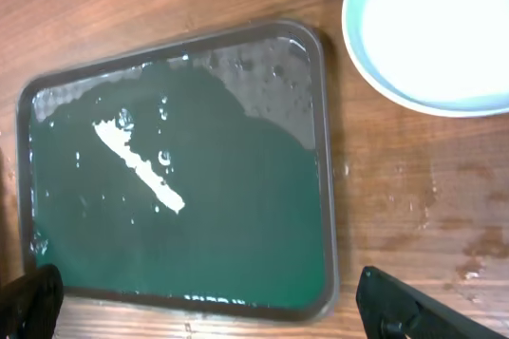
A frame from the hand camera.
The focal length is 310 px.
Are my fingertips within 500mm of the white plate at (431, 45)? (Y/N)
Answer: Y
